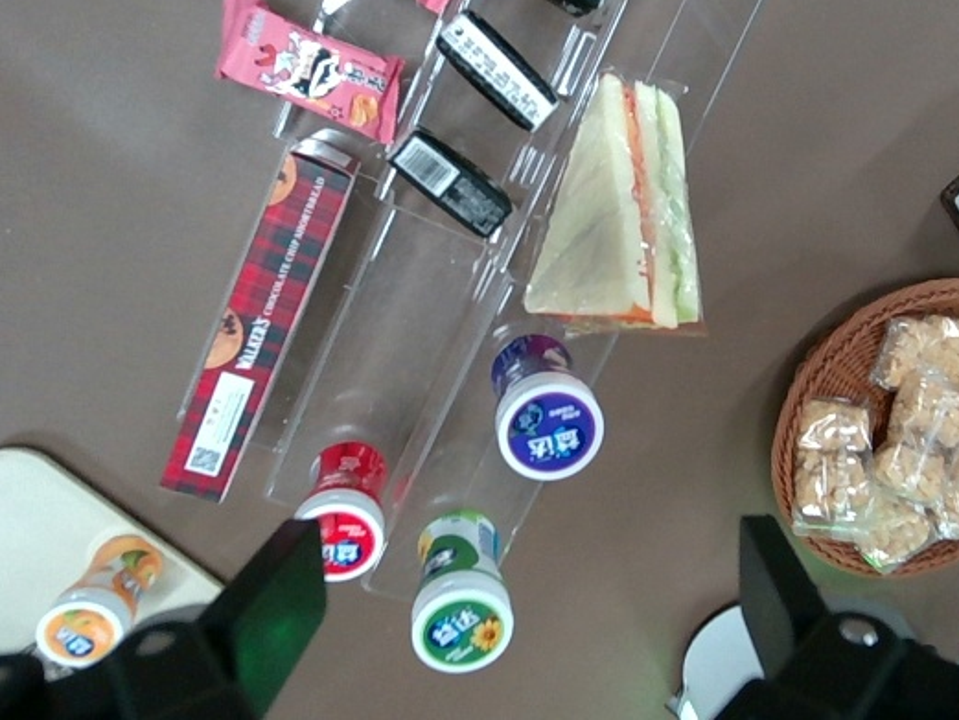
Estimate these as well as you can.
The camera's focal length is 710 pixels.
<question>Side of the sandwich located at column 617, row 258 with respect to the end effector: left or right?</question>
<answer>Right</answer>
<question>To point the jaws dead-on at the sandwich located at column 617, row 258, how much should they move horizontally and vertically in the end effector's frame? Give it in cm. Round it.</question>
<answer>Right by 3 cm, up by 4 cm</answer>
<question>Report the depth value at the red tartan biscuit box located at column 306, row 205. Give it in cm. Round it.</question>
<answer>43 cm</answer>
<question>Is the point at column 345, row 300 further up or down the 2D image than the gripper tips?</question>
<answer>Up</answer>
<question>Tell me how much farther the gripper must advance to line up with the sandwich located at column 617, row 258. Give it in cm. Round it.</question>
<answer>19 cm</answer>
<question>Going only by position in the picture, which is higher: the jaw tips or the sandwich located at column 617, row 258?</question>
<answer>The sandwich located at column 617, row 258</answer>
